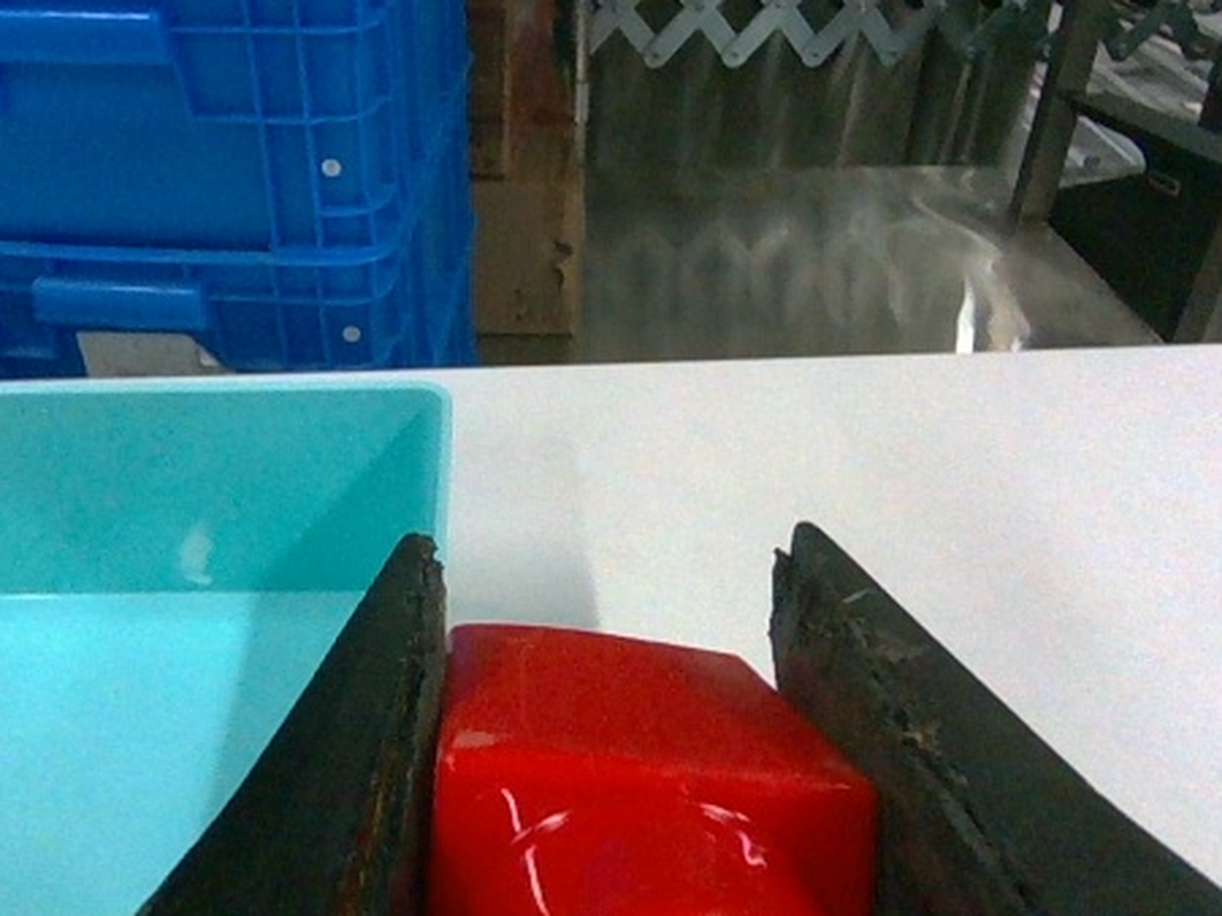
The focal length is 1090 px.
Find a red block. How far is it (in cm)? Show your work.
Position in the image: (640, 814)
Edge pixels: (432, 799), (876, 799)
Apparent span = 876 − 432 = 444 px
Actual span ≈ 3.2 cm
Depth = focal length × actual span / apparent span = 1090 × 3.2 / 444 = 7.9 cm
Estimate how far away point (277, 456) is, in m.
0.421
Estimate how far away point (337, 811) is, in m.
0.067
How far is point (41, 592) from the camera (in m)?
0.454
